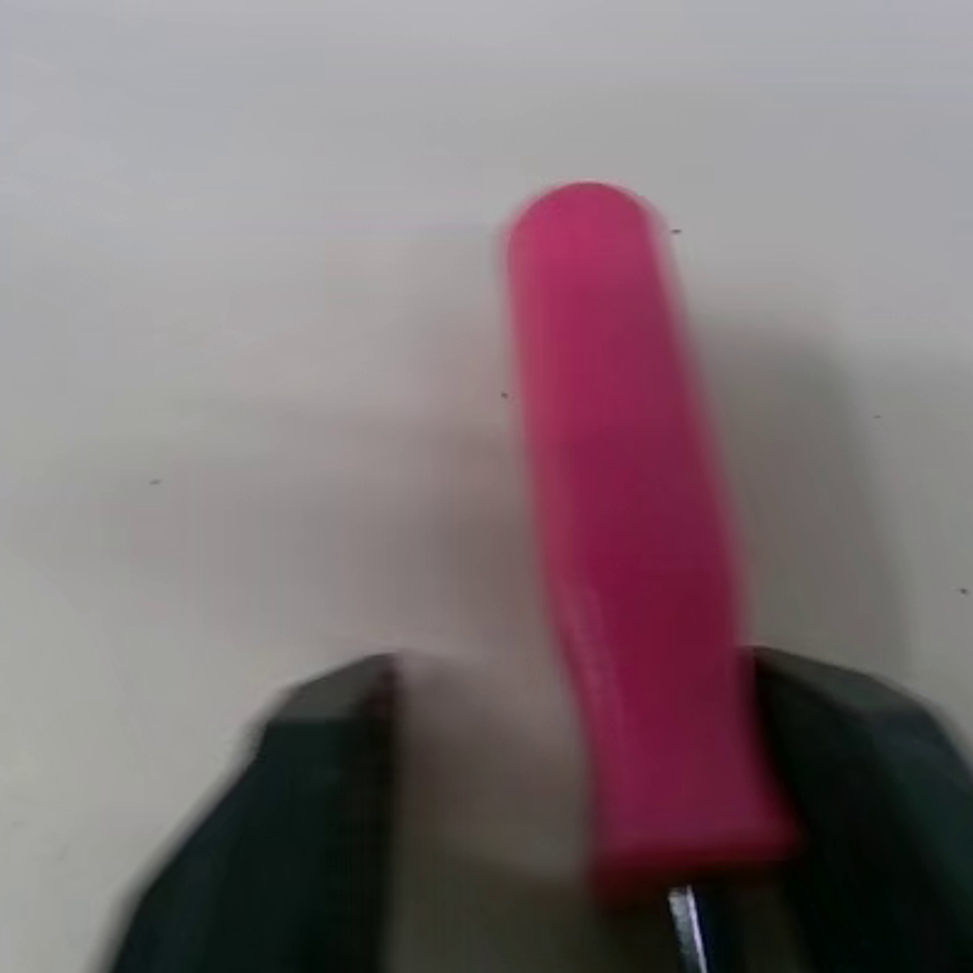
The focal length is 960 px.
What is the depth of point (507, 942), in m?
0.09
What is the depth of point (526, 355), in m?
0.11
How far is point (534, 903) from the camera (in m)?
0.09
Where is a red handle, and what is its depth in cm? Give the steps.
Pixel: (631, 524)
Edge pixels: (543, 553), (722, 514)
Apparent size = sqrt((722 - 543)**2 + (553 - 514)**2) = 183 px
Actual size ~ 1.8 cm
Depth = focal length * actual size / apparent size = 960 * 1.8 / 183 = 9.4 cm
